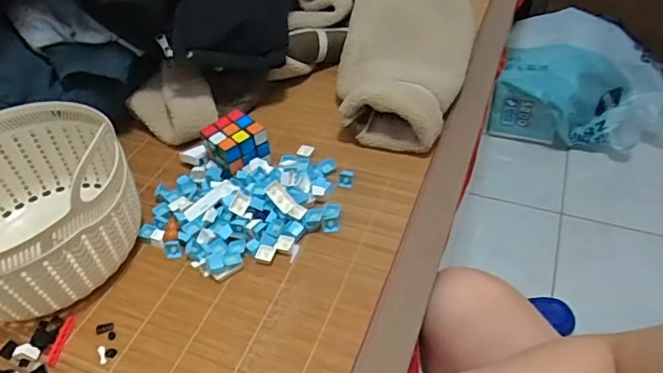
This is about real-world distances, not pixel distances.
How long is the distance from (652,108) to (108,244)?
4.595 feet

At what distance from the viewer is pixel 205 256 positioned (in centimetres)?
55.4

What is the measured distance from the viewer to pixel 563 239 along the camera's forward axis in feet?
3.717

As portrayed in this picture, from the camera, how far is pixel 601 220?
3.807 ft

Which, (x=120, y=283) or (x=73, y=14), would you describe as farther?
(x=73, y=14)

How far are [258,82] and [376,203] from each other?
0.978 ft

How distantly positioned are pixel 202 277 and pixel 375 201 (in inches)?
8.38

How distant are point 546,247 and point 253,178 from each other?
76.8 cm

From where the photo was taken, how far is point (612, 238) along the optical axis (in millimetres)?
1132

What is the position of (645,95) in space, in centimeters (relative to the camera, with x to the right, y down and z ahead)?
(84.5, -24.6, 137.4)

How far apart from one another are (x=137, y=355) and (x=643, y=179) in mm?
1216

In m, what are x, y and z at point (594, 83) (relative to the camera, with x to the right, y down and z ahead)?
(0.658, -0.259, 1.274)

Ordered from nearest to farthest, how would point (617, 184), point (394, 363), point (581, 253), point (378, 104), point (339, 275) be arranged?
point (394, 363) → point (339, 275) → point (378, 104) → point (581, 253) → point (617, 184)

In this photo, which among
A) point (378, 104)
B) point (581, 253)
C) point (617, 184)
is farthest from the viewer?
point (617, 184)

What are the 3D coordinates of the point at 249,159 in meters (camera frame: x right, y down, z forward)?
(-0.101, -0.033, 0.626)

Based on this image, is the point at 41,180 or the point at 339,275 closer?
the point at 339,275

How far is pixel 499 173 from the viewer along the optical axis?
126.9 cm

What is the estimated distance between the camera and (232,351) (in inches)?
19.09

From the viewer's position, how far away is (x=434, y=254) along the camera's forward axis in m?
0.548

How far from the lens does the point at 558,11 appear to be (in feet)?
4.469

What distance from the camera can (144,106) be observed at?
0.720m

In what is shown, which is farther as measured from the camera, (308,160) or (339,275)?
(308,160)

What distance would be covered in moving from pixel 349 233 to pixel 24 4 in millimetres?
487
